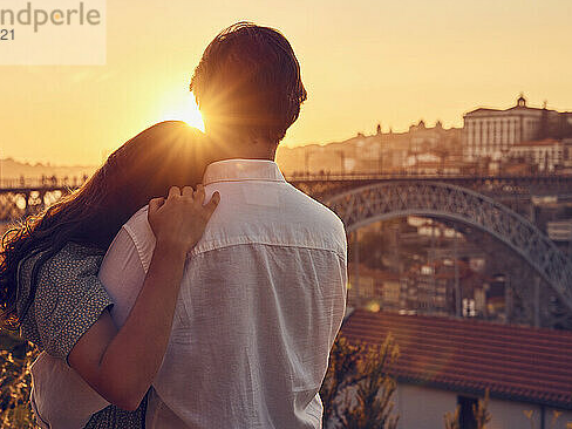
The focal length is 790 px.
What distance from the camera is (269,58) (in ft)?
3.95

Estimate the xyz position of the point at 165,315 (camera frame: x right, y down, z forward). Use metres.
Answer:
(-0.16, 0.14, 1.07)

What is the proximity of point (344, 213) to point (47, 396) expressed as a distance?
28914mm

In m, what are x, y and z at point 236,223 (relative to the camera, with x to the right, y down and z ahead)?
(-0.07, 0.01, 1.13)

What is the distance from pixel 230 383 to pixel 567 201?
162ft

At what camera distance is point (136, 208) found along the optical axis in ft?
4.09

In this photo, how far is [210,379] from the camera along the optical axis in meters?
1.13

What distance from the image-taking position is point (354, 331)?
16262mm

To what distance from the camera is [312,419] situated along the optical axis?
1.26 m

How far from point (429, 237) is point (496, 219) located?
112 ft

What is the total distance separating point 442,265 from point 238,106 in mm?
58198

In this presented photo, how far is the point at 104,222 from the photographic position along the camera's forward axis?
120 cm

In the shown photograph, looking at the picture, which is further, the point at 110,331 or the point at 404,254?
the point at 404,254

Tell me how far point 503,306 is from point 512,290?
13104 millimetres

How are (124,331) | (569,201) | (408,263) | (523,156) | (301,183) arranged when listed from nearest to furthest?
(124,331) → (301,183) → (569,201) → (408,263) → (523,156)

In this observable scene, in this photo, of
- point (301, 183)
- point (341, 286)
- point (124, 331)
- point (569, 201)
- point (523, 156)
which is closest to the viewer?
point (124, 331)

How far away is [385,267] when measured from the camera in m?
62.4

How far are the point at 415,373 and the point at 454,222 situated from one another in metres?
21.7

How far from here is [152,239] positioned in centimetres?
113

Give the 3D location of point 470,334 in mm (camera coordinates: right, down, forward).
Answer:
(3666, 2386, 15713)

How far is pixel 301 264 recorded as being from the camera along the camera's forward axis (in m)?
1.18

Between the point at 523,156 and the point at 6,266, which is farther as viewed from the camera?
the point at 523,156
